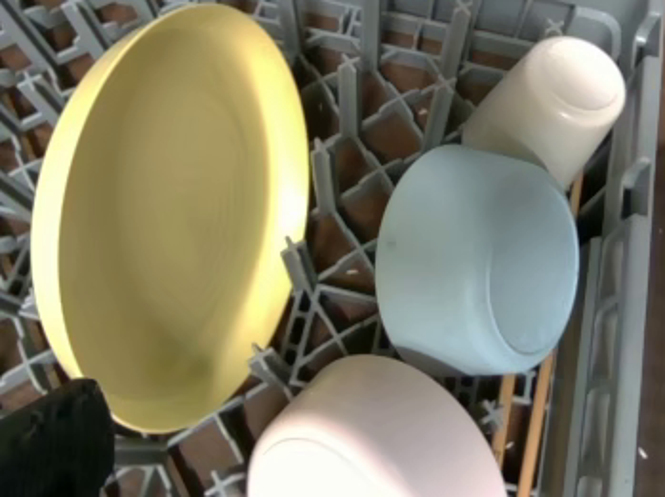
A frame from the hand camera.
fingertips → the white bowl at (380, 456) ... 15.3 cm
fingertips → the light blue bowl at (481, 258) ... 17.0 cm
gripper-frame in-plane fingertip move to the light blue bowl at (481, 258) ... 4.1 cm right, 6.8 cm down
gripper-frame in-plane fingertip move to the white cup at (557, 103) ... 8.9 cm right, 2.8 cm down
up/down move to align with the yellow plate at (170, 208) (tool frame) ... 5.8 cm down
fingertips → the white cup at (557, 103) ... 25.2 cm
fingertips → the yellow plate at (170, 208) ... 20.9 cm
